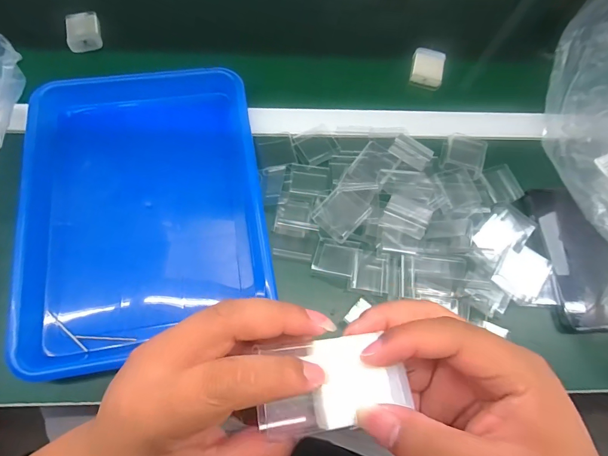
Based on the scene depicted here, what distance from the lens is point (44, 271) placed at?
33.4 centimetres

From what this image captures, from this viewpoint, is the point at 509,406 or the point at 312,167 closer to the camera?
the point at 509,406

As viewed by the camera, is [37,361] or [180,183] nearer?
[37,361]

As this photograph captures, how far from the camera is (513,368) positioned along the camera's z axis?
16.9 cm

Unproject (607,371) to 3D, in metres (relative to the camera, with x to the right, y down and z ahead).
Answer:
(0.313, 0.150, 0.399)

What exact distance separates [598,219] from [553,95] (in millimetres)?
176

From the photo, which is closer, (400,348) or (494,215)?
(400,348)

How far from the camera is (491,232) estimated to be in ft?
1.313

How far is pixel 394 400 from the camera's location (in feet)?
0.579

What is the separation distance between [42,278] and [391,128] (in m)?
0.432

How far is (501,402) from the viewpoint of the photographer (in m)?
0.171

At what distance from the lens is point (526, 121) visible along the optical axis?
0.491 metres

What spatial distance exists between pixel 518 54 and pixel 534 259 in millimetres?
694

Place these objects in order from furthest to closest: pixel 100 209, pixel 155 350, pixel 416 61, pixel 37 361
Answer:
pixel 416 61 → pixel 100 209 → pixel 37 361 → pixel 155 350

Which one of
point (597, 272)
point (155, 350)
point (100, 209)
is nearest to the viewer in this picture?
point (155, 350)

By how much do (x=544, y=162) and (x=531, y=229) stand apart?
99 mm

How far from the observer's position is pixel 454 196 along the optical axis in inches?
16.37

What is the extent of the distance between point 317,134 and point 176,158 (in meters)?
0.174

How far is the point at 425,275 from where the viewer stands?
0.386 meters

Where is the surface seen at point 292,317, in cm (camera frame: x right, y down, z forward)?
(-0.7, 4.4, 17.4)

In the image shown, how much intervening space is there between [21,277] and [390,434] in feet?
1.146

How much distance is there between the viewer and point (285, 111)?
18.38 inches

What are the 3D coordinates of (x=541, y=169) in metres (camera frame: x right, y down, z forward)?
(0.290, -0.072, 0.466)
